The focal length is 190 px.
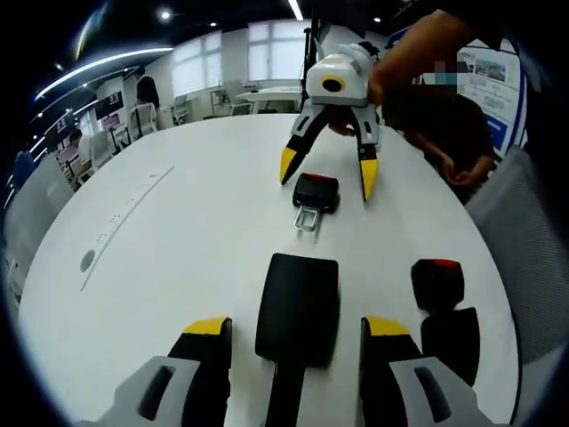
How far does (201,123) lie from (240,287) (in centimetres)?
71.9

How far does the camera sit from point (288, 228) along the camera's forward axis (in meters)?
0.20

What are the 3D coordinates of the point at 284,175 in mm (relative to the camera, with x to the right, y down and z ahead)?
(-10, -69, 239)

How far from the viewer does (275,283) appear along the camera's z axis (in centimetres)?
11.9

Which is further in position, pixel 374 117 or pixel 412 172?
pixel 412 172

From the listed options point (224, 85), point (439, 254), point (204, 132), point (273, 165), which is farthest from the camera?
point (224, 85)

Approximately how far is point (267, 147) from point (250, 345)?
0.35 m

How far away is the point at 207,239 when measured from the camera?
0.18 meters

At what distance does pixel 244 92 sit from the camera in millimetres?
1914

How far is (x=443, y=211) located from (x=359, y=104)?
7.91 inches

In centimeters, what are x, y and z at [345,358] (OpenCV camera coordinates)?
(3.7, 9.3, 10.6)

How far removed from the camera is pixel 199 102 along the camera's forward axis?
3.36 metres

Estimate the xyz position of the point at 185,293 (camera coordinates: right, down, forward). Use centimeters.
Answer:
(-9.5, 5.7, 13.9)

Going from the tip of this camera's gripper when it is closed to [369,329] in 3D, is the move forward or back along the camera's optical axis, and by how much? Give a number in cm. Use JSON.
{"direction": "back", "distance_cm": 2.7}

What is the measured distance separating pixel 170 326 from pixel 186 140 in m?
0.52

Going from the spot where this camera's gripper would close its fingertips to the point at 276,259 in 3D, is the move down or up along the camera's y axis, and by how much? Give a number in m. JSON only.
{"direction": "up", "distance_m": 0.037}

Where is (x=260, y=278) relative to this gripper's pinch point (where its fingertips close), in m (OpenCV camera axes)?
(-0.031, -0.016, 0.038)

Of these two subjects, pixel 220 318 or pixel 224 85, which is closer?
pixel 220 318

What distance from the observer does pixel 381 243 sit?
0.593ft

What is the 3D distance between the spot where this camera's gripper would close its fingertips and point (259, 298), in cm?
4.0

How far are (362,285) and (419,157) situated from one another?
1.325 feet

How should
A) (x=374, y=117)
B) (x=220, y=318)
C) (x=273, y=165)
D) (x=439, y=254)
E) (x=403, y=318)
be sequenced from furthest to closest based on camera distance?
(x=273, y=165)
(x=374, y=117)
(x=439, y=254)
(x=403, y=318)
(x=220, y=318)

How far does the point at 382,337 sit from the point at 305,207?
0.493 ft

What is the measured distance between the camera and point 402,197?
24.0 cm

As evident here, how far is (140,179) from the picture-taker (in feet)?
0.97

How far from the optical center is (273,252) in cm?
17.3
